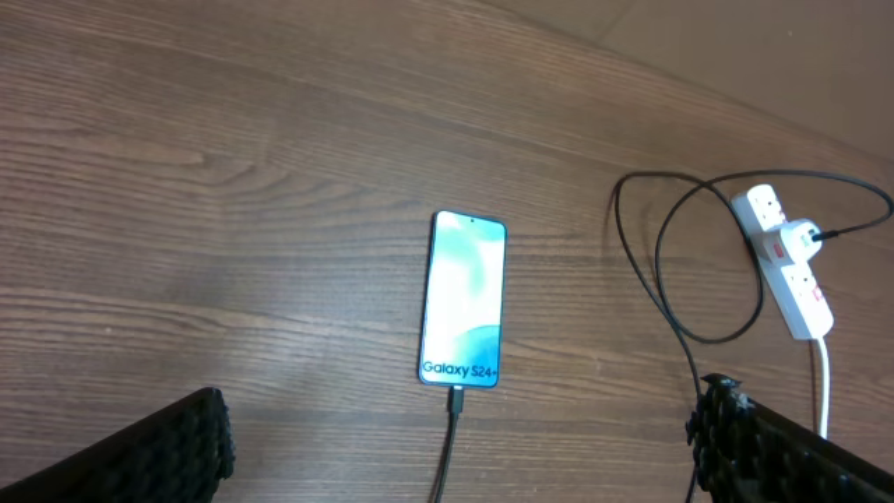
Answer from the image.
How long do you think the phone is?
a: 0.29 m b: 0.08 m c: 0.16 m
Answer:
c
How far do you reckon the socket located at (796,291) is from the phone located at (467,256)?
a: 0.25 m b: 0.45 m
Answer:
b
